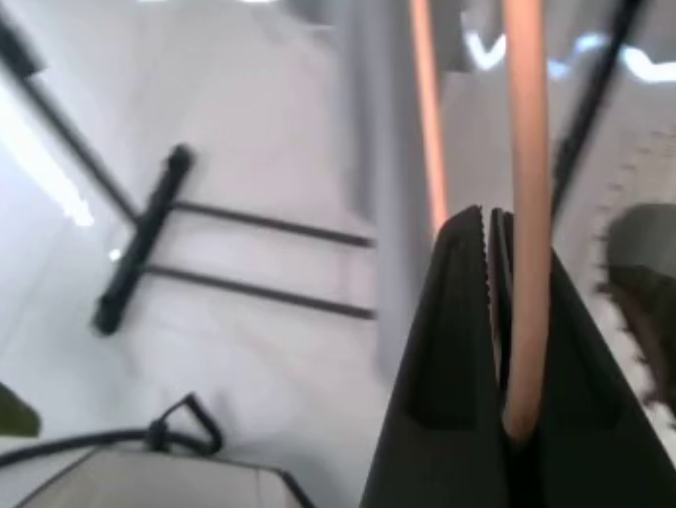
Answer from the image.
From where the picture was taken, the point at 316,148 is about 137 centimeters away.
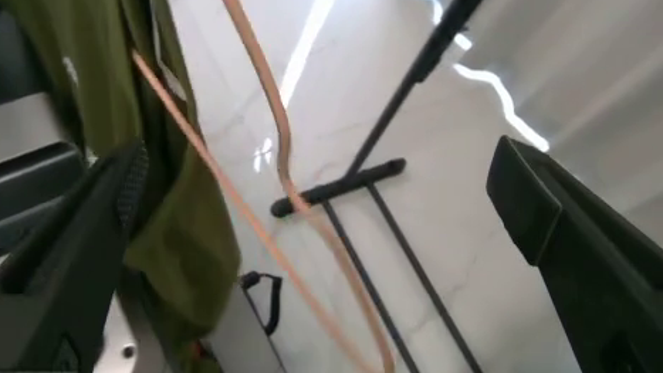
From where the picture was taken, the point at 192,3 is about 140 centimeters away.
